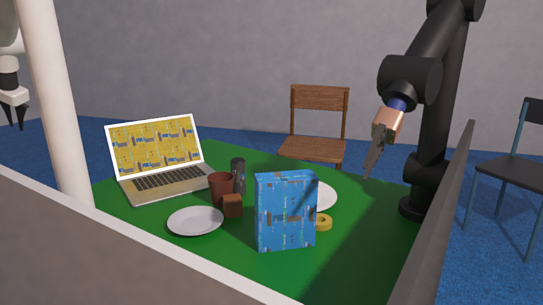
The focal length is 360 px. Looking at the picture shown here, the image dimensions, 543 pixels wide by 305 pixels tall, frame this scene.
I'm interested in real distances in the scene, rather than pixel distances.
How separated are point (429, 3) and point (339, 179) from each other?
2.320ft

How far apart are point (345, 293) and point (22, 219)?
0.684 metres

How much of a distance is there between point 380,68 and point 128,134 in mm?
1005

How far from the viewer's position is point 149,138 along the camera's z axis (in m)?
1.446

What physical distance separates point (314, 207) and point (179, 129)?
0.786 meters

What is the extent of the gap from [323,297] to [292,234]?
19.7 centimetres

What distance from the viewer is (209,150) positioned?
1691 mm

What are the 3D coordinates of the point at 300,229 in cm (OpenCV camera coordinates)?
(8.0, 20.8, 97.5)

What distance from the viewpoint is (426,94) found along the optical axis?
79.3cm

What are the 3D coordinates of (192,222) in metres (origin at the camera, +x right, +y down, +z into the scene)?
(-0.244, 0.216, 1.108)

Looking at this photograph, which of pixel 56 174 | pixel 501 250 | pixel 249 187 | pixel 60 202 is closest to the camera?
pixel 60 202

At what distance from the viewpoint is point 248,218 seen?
1138 millimetres

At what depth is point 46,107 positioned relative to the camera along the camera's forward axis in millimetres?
633

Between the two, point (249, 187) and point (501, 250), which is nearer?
point (249, 187)

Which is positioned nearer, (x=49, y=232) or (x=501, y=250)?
(x=49, y=232)

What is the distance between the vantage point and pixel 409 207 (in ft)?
3.755

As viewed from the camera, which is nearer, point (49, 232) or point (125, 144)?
point (49, 232)

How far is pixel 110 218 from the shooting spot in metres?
0.507

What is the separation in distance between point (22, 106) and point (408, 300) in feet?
3.277

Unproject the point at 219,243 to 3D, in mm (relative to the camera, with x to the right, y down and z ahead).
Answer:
(-146, 258, 1014)

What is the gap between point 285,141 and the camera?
260.7 centimetres

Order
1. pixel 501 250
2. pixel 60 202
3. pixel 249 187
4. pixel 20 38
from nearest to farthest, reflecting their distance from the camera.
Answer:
pixel 60 202, pixel 20 38, pixel 249 187, pixel 501 250

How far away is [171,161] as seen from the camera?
4.828 ft
